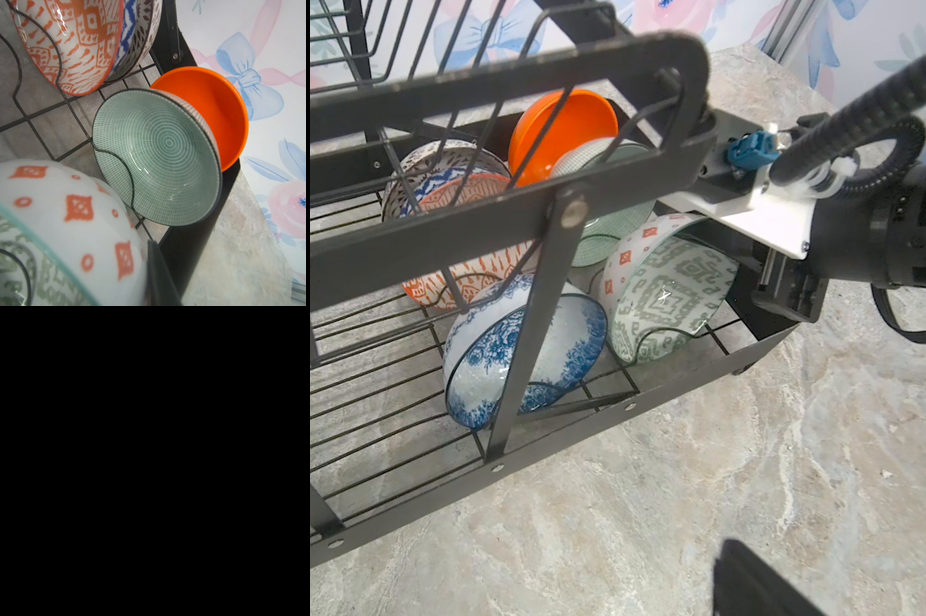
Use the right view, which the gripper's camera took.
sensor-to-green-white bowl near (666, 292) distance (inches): 15.0
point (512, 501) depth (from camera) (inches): 11.6
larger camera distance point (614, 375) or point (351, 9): point (614, 375)
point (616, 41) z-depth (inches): 3.5
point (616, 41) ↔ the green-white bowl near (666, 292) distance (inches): 11.6
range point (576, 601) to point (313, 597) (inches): 6.5
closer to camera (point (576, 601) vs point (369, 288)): point (369, 288)
